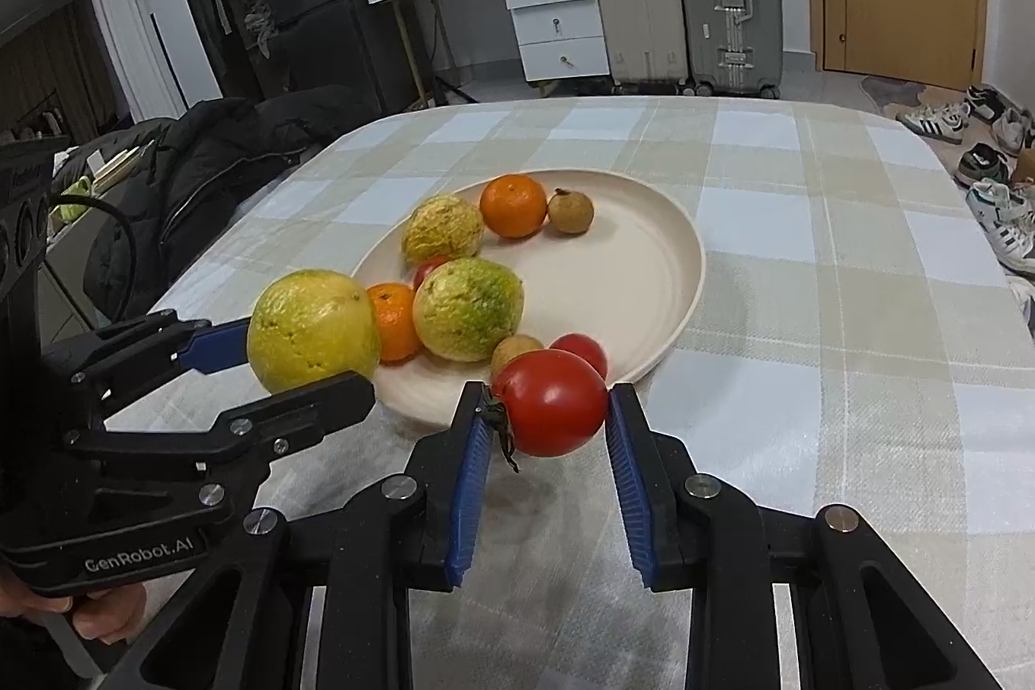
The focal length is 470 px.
Gust hitting the large bumpy yellow citrus fruit near [312, 323] on its centre-facing side: would it move left or right in the photo? Format: JSON
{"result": "left"}

In a Ken Burns effect going from the large bumpy yellow citrus fruit near [312, 323] to the small brown round fruit near [570, 210], does the view drift right or left? Format: JSON
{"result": "right"}

If the small round red tomato near [553, 396] and the small brown round fruit near [570, 210] swapped places, would the small round red tomato near [553, 396] look smaller to the camera afterward? Format: JSON
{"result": "yes"}

If the photo is rotated 90 degrees clockwise, which ends up farther right: the small round red tomato near [553, 396] or the small brown round fruit near [570, 210]? Format: JSON
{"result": "the small brown round fruit"}

